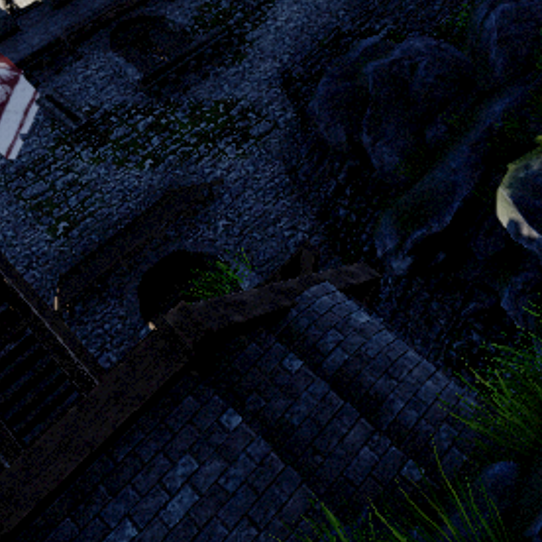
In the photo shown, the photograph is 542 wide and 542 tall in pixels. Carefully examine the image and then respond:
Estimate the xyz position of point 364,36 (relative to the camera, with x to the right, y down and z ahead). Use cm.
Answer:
(352, -901, 2309)

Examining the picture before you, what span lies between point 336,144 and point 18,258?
33.8 ft

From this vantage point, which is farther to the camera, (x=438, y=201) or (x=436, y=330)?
(x=436, y=330)

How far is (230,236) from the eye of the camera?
19353 mm

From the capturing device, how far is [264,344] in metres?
7.14

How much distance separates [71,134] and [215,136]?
5.09 metres

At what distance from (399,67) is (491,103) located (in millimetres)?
3488

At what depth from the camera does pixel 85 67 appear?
2274 cm

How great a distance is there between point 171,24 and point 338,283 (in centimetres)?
1872

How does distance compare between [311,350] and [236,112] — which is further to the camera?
[236,112]

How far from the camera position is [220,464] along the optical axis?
20.6ft

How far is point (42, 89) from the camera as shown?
22.0m

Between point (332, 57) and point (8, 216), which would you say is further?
point (332, 57)

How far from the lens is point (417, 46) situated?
17912 mm

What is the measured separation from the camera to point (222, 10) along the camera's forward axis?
24457mm

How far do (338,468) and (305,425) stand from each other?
0.49 meters

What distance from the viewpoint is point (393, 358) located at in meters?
7.73

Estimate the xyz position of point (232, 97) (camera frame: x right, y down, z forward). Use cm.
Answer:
(-144, -641, 2212)

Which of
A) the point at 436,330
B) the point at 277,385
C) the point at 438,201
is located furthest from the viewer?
the point at 436,330

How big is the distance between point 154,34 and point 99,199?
8.62 meters

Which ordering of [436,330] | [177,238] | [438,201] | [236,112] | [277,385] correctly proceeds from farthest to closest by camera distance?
[236,112]
[177,238]
[436,330]
[438,201]
[277,385]

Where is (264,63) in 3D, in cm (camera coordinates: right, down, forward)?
(-29, -796, 2299)

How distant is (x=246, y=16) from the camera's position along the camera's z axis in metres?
24.3
